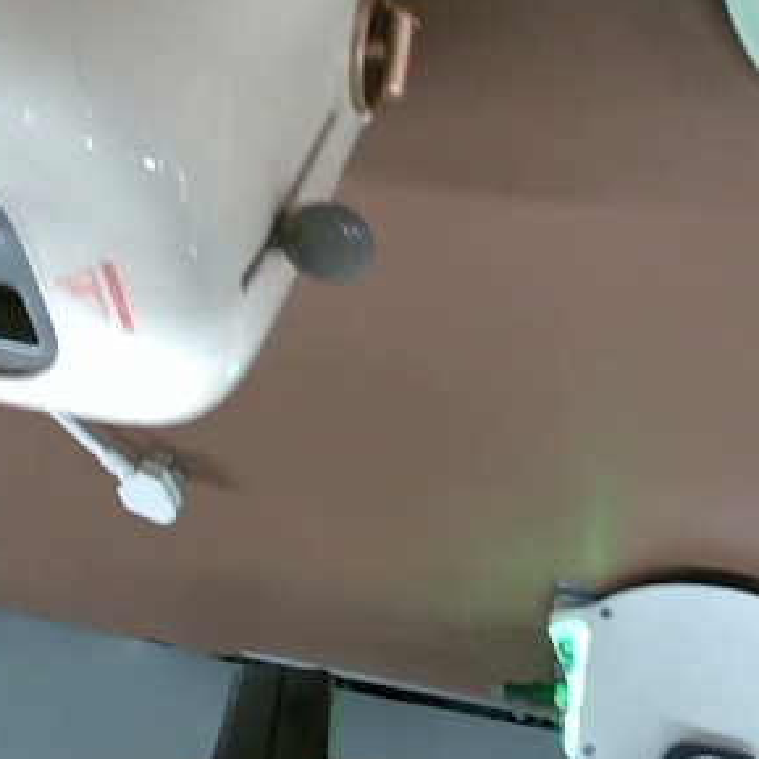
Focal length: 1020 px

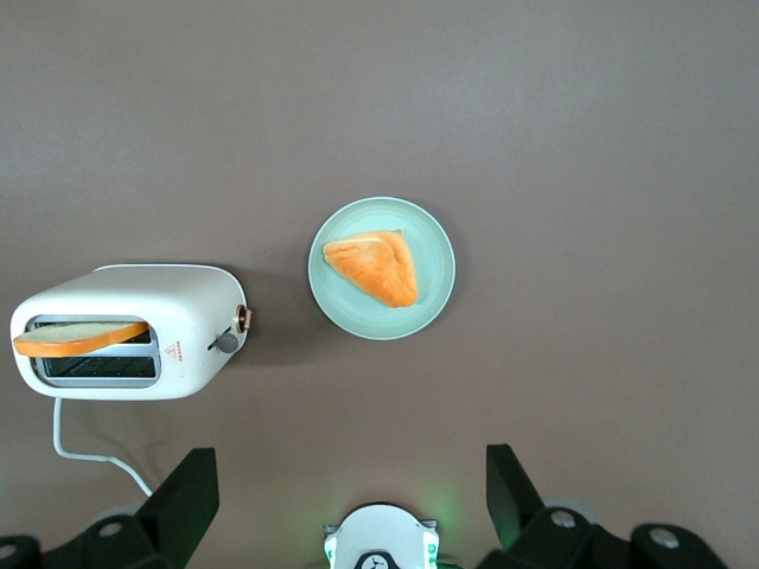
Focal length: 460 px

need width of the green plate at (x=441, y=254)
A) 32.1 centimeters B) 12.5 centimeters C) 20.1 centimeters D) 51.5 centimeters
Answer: C)
